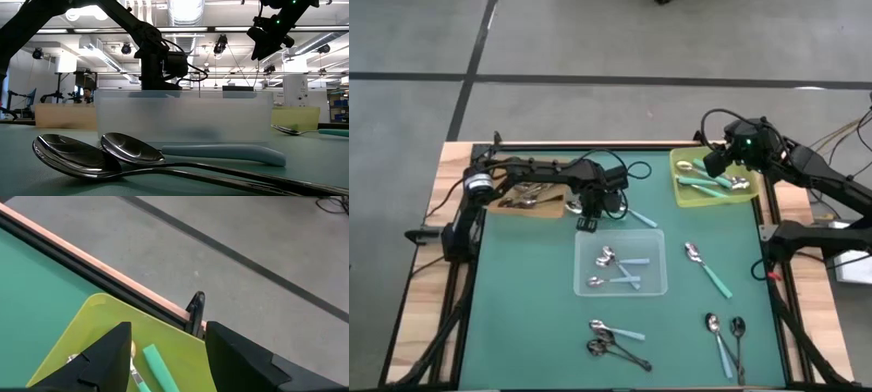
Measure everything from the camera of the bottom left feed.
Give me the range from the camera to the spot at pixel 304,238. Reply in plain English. The range from the camera to the spot at pixel 304,238 is 194 centimetres.
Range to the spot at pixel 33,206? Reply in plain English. The depth of the spot at pixel 33,206 is 150 centimetres.
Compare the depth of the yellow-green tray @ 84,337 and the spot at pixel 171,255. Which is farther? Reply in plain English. Of the two, the yellow-green tray @ 84,337 and the spot at pixel 171,255, the farther is the spot at pixel 171,255.
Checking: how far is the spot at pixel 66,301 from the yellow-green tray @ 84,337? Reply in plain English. Measured in 3D, the distance from the spot at pixel 66,301 to the yellow-green tray @ 84,337 is 6 centimetres.
